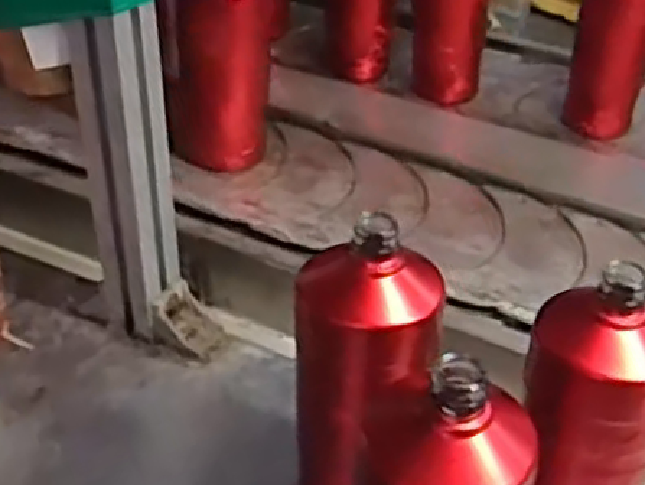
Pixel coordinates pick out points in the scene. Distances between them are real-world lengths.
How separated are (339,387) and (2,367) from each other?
12.47 inches

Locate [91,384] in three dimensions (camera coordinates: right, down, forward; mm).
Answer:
(-165, 103, 716)

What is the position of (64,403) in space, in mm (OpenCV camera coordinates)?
(-180, 113, 700)

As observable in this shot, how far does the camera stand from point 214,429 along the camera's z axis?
670 mm

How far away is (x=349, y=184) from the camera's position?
89.9 centimetres

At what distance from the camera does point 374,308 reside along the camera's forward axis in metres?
0.53

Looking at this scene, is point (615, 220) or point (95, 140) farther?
point (615, 220)

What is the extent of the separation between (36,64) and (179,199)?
0.764ft

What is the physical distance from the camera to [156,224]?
28.00 inches

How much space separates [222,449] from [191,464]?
2.3 cm

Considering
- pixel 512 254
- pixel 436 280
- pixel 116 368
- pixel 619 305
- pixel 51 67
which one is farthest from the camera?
pixel 512 254

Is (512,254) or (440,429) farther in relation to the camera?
(512,254)

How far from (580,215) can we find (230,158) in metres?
0.34

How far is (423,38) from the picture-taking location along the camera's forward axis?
102.4 centimetres

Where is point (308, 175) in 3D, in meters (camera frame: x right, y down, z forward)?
(-0.013, -0.064, 0.906)

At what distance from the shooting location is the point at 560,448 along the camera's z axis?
507 mm

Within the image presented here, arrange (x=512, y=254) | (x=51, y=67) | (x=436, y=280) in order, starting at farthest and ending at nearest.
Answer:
(x=512, y=254)
(x=51, y=67)
(x=436, y=280)

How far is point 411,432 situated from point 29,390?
385mm

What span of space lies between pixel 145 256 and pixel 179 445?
0.14 meters

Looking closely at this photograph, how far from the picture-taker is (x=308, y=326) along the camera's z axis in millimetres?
533

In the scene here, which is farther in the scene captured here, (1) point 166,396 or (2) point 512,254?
(2) point 512,254

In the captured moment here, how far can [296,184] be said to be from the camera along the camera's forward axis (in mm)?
892

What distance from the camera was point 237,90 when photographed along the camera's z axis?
0.89 meters
